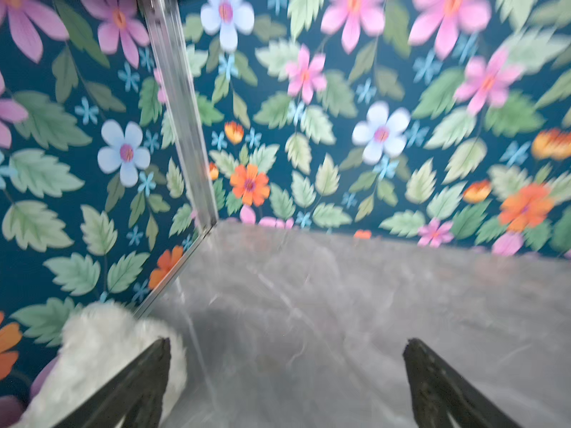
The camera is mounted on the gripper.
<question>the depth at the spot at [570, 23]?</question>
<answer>Approximately 288 millimeters</answer>
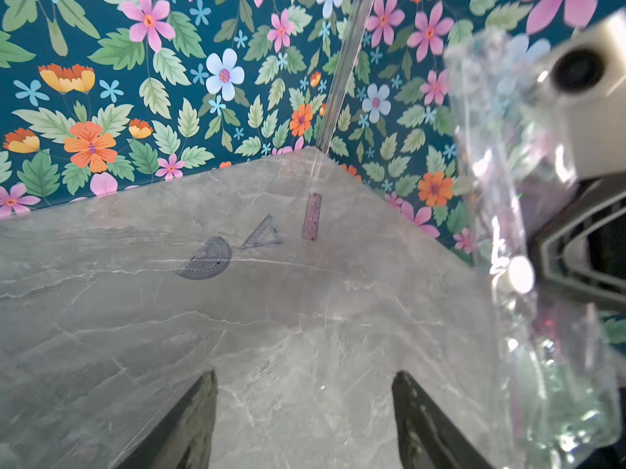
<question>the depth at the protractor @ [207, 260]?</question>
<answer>Approximately 435 millimeters</answer>
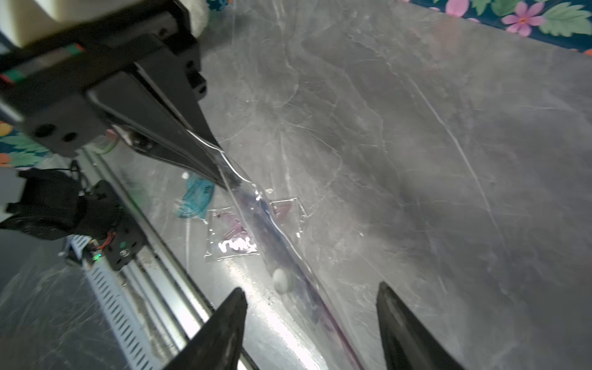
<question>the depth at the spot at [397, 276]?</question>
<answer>Approximately 301 millimeters</answer>
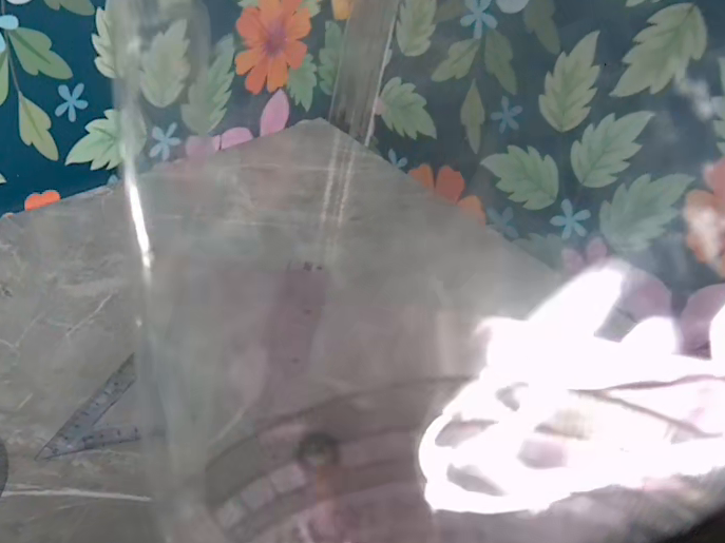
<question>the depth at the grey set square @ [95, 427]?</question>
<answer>Approximately 388 millimeters</answer>
